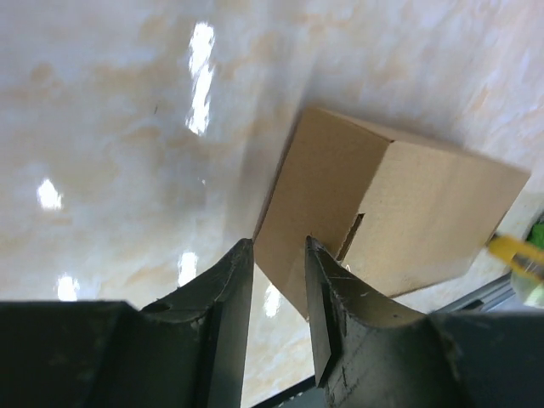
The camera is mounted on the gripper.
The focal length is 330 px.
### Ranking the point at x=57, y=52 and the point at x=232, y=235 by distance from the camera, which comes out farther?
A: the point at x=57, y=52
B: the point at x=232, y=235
B

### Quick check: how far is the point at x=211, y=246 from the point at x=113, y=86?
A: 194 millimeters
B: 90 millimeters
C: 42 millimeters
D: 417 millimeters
B

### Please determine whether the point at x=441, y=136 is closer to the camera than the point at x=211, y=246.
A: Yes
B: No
B

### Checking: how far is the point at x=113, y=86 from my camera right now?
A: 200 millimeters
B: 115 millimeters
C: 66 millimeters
B

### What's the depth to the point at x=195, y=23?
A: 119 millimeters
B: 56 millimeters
A

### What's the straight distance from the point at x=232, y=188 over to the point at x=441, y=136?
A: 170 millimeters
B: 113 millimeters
A

